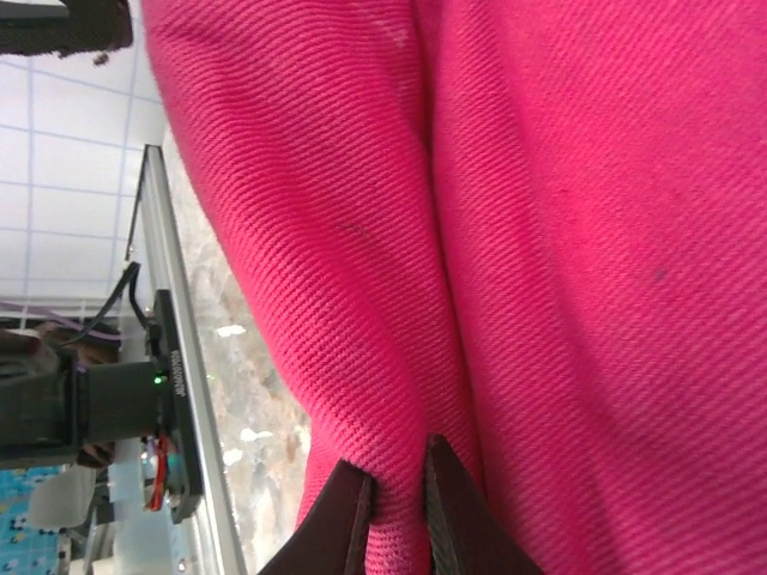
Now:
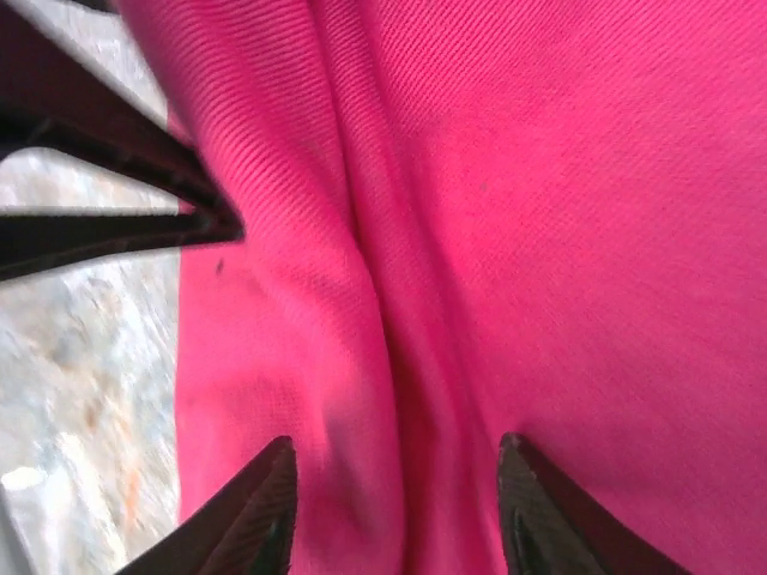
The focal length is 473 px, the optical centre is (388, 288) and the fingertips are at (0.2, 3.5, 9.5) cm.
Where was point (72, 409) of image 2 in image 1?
[278, 438]
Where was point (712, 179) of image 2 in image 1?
out of view
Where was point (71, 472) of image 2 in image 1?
[274, 495]
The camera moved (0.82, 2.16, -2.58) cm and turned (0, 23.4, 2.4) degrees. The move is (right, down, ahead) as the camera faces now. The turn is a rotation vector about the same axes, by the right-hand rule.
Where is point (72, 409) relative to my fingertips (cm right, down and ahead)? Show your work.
Match in image 1: (278, 438)
Lens distortion: small
Without the rotation = (278, 438) rotated by (0, -23.4, -2.4) degrees = (47, 479)
Shift in y = 479 - 409 = 70 px
Pixels from centre = 479 - 288 = 191 px
Depth = (focal length × move down - pixels from centre × move ahead) / shift = (473 × 2.16 - 191 × (-2.58)) / 70 = (1021.68 - (-492.78)) / 70 = 1514.46 / 70 = 21.6 cm
Right of the camera ≈ -14.7 cm
Down from the camera ≈ 5.6 cm
Offset = (right, down, depth) - fingertips = (-14.7, 5.6, 21.6) - (0.2, 3.5, 9.5) = (-14.9, 2.1, 12.1) cm
Between the fingers? no
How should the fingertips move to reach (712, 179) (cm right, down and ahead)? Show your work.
Match in image 1: out of view, so can't triangulate
Depth by eye ≈ 8.9 cm
Right of the camera = (x - centre x) × depth / focal length = (712 - 388) × 8.9 / 473 = 6.1 cm
Down from the camera = (y - centre y) × depth / focal length = (179 - 288) × 8.9 / 473 = -2.1 cm
Offset = (right, down, depth) - fingertips = (6.1, -2.1, 8.9) - (0.2, 3.5, 9.5) = (5.9, -5.6, -0.6) cm
Between the fingers? no
